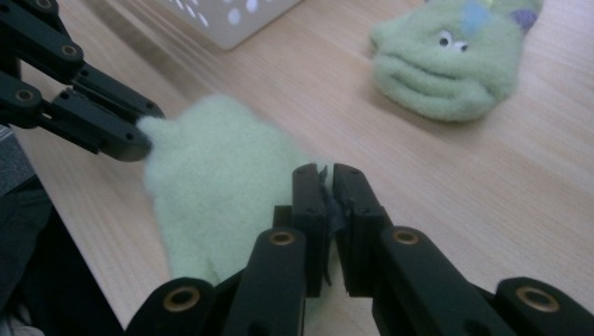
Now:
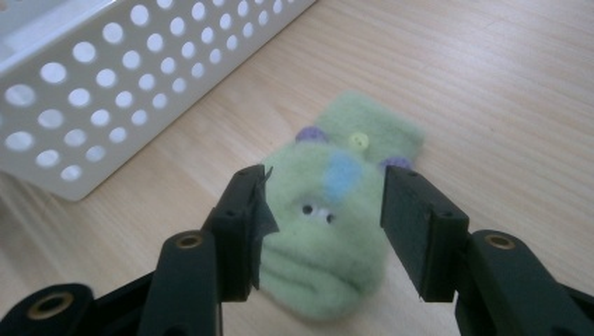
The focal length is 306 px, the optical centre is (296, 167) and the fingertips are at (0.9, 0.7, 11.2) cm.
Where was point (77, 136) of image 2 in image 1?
out of view
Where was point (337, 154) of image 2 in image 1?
[470, 2]
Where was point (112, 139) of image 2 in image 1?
out of view
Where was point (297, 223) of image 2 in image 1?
[437, 49]
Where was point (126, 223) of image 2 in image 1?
[271, 66]
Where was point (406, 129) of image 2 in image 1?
out of view
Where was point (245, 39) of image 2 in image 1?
out of view
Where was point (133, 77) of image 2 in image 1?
out of view
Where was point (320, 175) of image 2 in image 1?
[457, 13]
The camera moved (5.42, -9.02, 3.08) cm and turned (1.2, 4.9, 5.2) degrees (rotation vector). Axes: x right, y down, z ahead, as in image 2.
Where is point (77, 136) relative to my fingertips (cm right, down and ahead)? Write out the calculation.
Match in image 1: out of view, so can't triangulate
Depth ≈ 15.0 cm
Right of the camera = (x − centre x) × depth ÷ focal length = (77 − 296) × 15.0 ÷ 306 = -10.7 cm
Down from the camera = (y − centre y) × depth ÷ focal length = (136 − 167) × 15.0 ÷ 306 = -1.5 cm
Offset = (right, down, depth) − fingertips = (-10.7, -1.5, 15.0) − (0.9, 0.7, 11.2) = (-11.6, -2.2, 3.8) cm
Is that point where the fingertips would close? no
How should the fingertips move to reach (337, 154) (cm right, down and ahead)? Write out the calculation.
Match in image 1: (470, 2)
Lens distortion: small
Corrected for the turn = (470, 2) rotated by (-1.2, -4.9, -5.2) degrees = (421, 4)
Disparity in y = 4 − 154 = -150 px
Pixels from centre = 4 − 167 = -163 px
Depth = (focal length × move down − pixels from centre × move ahead) ÷ disparity = (306 × (-9.02) − (-163) × 3.08) ÷ (-150) = (-2760.12 − (-502.04)) ÷ (-150) = -2258.08 ÷ (-150) = 15.1 cm
Right of the camera = (x − centre x) × depth ÷ focal length = (337 − 296) × 15.1 ÷ 306 = 2.0 cm
Down from the camera = (y − centre y) × depth ÷ focal length = (154 − 167) × 15.1 ÷ 306 = -0.6 cm
Offset = (right, down, depth) − fingertips = (2.0, -0.6, 15.1) − (0.9, 0.7, 11.2) = (1.1, -1.3, 3.9) cm
Is that point where the fingertips would close? no
